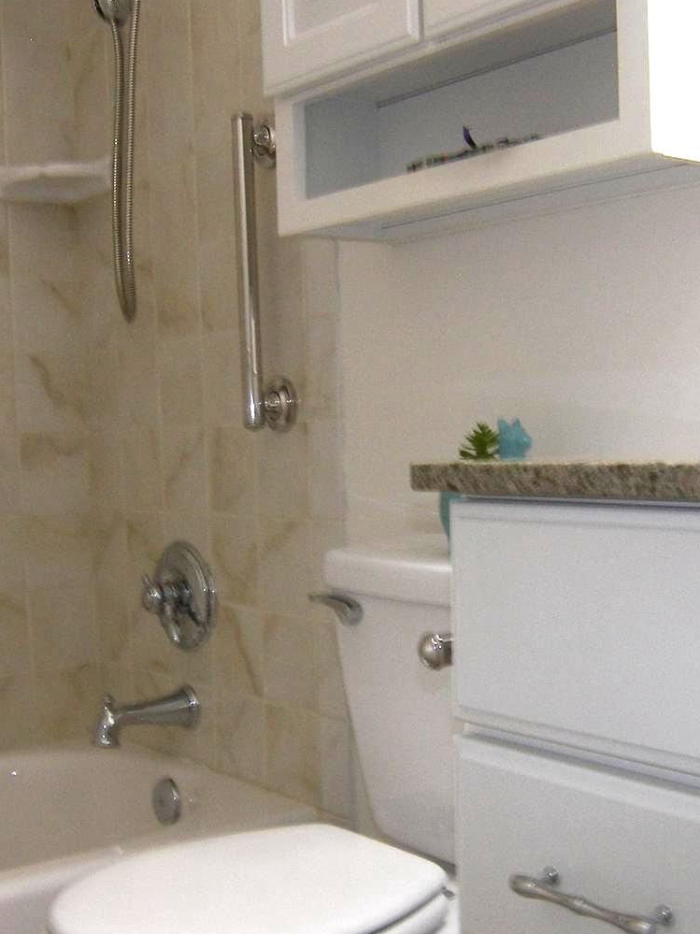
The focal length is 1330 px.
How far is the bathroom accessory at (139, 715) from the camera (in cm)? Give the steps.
Edges: (96, 724), (201, 708)
Actual size ≈ 18.4 cm
Size in pixels = sqrt((201 - 96)^2 + (724 - 708)^2) = 106 px
Depth = focal length * actual size / size in pixels = 1330 * 18.4 / 106 = 230.9 cm
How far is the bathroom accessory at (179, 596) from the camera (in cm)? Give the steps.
Edges: (181, 540), (181, 651)
Actual size ≈ 19.4 cm
Size in pixels = 651 - 540 = 111 px
Depth = focal length * actual size / size in pixels = 1330 * 19.4 / 111 = 232.5 cm
